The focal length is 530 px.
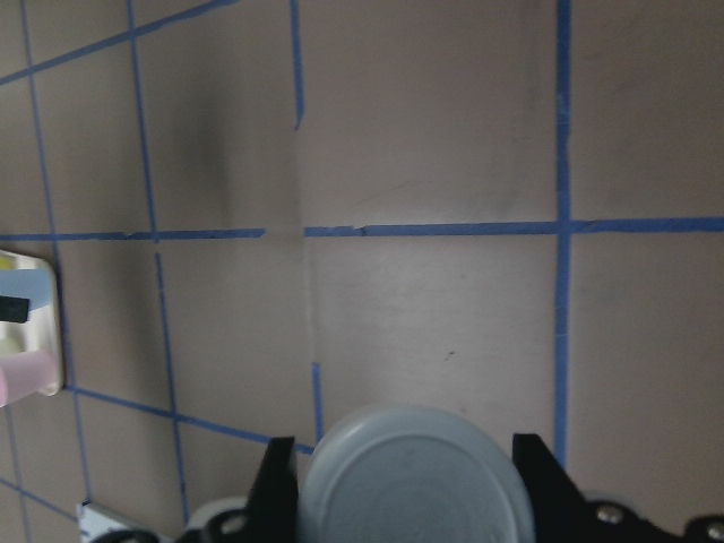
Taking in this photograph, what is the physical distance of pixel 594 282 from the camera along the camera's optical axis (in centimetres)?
39.6

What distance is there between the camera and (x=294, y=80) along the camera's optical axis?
508 mm

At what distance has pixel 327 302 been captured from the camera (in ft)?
1.747

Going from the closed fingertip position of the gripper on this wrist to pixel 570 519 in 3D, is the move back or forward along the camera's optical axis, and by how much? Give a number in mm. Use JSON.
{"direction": "back", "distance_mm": 50}

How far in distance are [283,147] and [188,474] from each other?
0.460m

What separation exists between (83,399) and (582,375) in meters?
0.740

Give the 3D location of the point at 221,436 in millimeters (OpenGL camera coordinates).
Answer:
(-178, -205, -656)

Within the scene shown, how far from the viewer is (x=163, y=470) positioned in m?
0.733

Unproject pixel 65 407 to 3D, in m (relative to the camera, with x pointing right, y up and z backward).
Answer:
(-0.482, -0.220, -0.846)

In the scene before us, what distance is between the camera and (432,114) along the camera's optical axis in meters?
0.441

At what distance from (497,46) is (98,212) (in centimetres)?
56.3

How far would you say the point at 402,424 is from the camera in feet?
0.471

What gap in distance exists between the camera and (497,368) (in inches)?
17.64

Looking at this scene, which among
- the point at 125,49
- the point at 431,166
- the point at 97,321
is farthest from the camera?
the point at 97,321

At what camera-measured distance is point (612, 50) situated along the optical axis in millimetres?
364

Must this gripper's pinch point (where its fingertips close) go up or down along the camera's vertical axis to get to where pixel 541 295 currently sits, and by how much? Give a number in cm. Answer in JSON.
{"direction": "up", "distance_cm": 3.8}

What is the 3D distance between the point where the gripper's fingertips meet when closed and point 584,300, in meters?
0.290

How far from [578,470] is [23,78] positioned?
86.8 centimetres

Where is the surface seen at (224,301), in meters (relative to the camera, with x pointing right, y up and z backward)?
(-0.162, -0.035, -0.610)

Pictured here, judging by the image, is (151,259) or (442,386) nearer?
(442,386)

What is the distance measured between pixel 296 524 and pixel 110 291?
26.90 inches

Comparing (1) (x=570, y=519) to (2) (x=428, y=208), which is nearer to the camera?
(1) (x=570, y=519)

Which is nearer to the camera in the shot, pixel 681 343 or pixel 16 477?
pixel 681 343

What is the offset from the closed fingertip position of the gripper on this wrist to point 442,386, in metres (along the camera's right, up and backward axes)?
(0.060, -0.047, -0.318)

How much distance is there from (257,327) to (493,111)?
340 millimetres

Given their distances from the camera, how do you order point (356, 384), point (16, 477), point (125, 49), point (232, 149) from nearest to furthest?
1. point (356, 384)
2. point (232, 149)
3. point (125, 49)
4. point (16, 477)

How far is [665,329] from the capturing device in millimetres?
376
